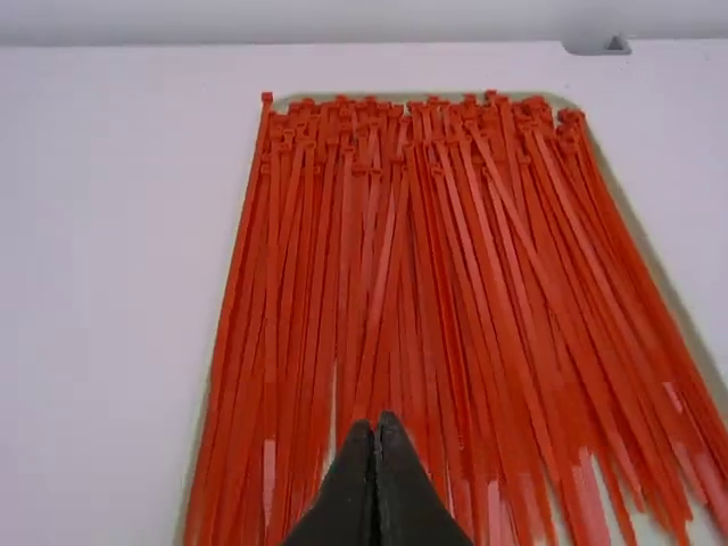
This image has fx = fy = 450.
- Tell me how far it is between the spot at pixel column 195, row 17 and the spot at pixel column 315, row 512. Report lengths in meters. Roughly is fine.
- 0.52 meters
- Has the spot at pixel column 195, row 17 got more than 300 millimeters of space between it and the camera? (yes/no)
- yes
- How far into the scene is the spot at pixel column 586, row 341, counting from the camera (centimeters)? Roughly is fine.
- 24 centimeters
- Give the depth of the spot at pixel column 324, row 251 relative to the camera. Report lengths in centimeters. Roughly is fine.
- 27 centimeters
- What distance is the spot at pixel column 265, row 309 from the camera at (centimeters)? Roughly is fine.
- 25 centimeters
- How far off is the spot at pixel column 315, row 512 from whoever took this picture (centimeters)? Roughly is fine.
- 6 centimeters
